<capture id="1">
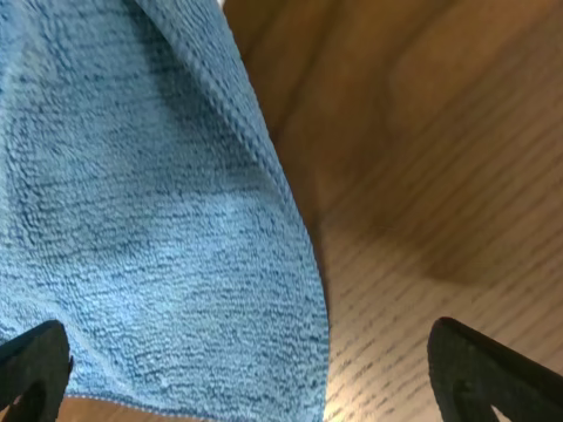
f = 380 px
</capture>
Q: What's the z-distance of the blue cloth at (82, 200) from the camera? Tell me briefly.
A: It's 11.2 cm away.
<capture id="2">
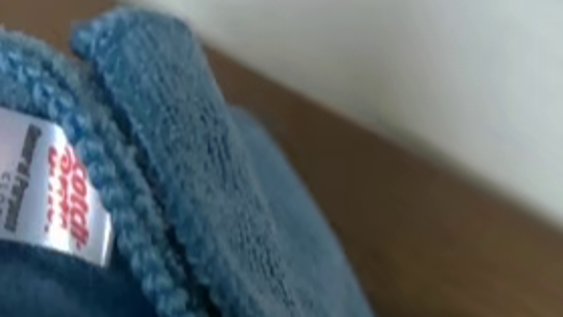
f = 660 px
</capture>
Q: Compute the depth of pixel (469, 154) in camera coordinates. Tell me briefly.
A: Looks like 34.5 cm.
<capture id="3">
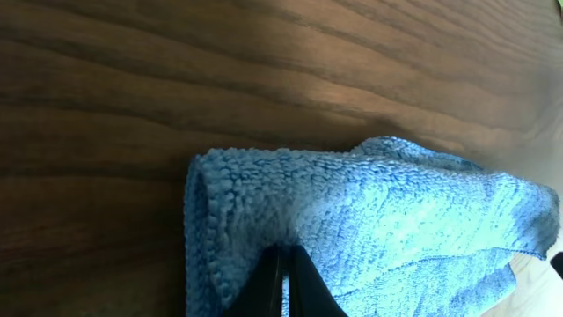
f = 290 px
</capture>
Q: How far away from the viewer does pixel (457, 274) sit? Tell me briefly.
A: Close to 19.2 cm.
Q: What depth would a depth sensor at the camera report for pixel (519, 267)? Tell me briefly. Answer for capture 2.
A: About 32.7 cm from the camera.
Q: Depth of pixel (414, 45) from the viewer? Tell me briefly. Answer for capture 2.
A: It's roughly 32.9 cm from the lens.
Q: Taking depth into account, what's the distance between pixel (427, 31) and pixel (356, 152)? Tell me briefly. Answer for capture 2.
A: It's about 6.6 cm.
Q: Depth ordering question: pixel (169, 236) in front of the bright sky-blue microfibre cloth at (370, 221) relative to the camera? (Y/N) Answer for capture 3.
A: Y.
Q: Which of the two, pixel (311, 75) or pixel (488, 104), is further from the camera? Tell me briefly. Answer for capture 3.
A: Pixel (488, 104) is the more distant one.
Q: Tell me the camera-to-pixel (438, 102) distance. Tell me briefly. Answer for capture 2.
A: That's 33.9 cm.
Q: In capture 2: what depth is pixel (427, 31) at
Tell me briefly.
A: Estimated at 32.5 cm.
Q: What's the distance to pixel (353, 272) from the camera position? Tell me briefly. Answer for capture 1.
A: Roughly 12.0 cm.
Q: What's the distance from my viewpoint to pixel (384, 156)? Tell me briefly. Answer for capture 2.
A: Depth: 33.3 cm.
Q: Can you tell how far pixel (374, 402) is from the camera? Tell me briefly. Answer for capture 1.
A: Depth: 12.6 cm.
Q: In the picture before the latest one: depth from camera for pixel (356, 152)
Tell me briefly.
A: 32.9 cm from the camera.
